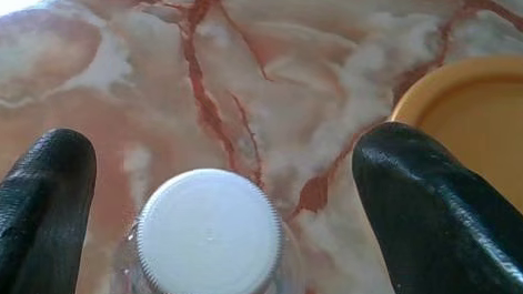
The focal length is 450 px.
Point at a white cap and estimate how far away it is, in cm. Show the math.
Location: (209, 232)
Edge pixels: (137, 240), (281, 240)
Span in the image = 281 - 137 = 144 px
Physical span ≈ 2.7 cm
Distance from the camera = focal length · physical span / span in the image = 450 · 2.7 / 144 = 8.4 cm
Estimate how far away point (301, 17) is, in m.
0.287
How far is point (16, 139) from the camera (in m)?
0.245
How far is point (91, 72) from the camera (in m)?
0.266
